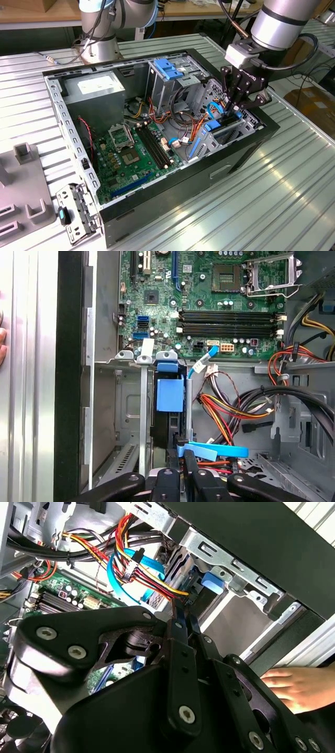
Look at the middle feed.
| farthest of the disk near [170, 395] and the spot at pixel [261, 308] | The spot at pixel [261, 308]. |
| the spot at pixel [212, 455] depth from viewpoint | 164 mm. |
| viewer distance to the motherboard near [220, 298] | 305 mm. |
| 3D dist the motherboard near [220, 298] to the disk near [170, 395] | 206 mm. |
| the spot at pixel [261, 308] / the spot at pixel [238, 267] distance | 70 mm. |
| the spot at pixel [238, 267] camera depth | 302 mm. |
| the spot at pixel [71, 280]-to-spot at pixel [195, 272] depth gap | 155 mm. |
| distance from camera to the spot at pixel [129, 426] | 322 mm. |
